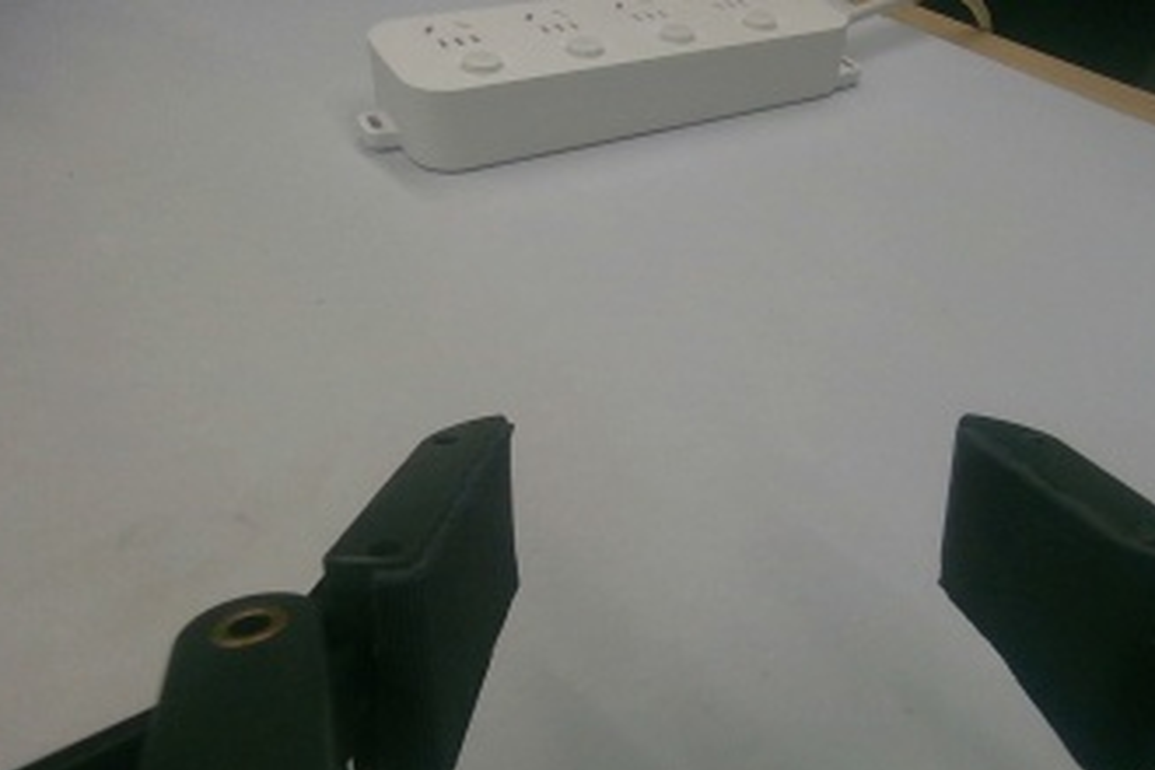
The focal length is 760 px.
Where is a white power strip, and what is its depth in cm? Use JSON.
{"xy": [519, 78], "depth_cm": 27.0}
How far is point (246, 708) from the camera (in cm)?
5.5
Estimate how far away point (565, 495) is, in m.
0.187
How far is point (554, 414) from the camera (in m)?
0.205
